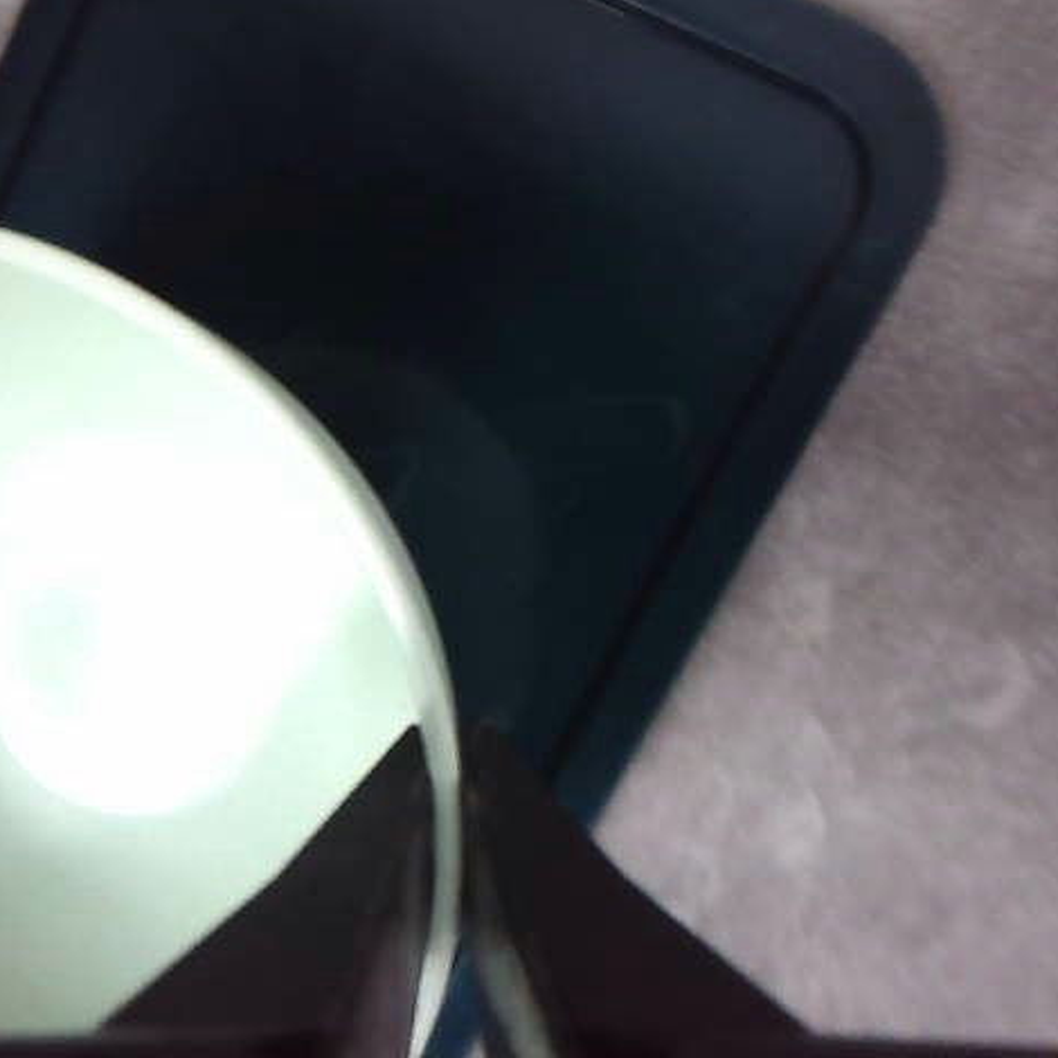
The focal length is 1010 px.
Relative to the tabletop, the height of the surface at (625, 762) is 0 millimeters.
